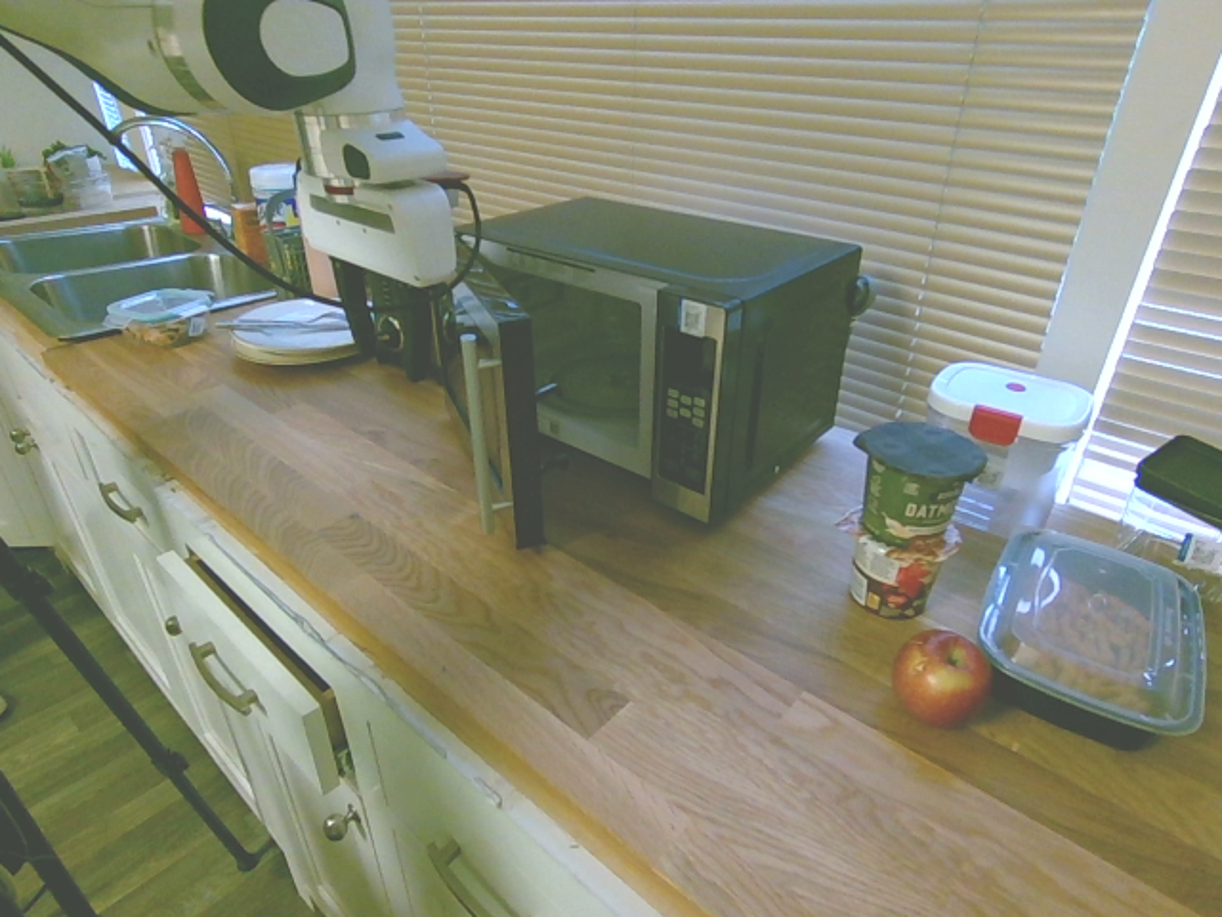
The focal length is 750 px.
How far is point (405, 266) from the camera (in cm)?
59.4
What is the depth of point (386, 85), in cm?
57.6
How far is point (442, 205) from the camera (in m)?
0.58
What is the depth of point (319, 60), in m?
0.50
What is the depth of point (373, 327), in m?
0.72
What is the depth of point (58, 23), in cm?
47.5
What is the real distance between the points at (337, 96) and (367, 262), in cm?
13.1
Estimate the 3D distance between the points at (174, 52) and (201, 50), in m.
0.03
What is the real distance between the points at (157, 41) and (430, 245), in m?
0.21
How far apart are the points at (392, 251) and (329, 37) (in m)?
0.15
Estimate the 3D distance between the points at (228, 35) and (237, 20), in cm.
1.1
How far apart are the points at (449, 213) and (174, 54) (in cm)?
19.8
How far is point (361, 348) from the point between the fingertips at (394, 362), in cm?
4.2
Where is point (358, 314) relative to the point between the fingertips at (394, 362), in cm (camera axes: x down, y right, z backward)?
-4.5, -3.4, -0.1
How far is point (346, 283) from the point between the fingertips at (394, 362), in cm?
8.2
